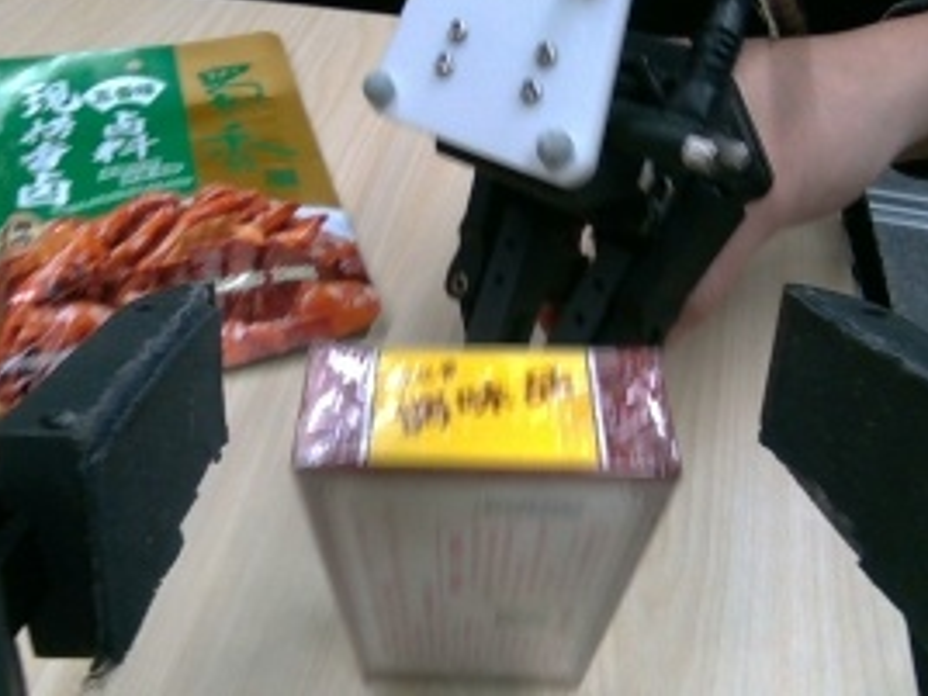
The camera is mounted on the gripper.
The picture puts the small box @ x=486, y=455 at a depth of 12.1cm.
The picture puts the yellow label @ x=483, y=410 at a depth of 12.7cm.
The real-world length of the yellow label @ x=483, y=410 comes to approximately 3.7cm.
